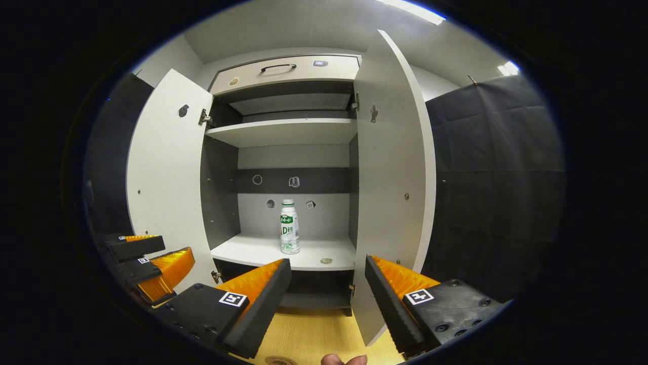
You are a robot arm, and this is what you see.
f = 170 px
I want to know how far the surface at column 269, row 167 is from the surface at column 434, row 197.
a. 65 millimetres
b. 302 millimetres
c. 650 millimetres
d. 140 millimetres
c

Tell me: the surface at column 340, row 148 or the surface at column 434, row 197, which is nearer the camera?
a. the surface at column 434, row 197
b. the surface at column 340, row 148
a

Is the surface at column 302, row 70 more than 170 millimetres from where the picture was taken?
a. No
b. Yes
b

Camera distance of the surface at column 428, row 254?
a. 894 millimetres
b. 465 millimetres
a

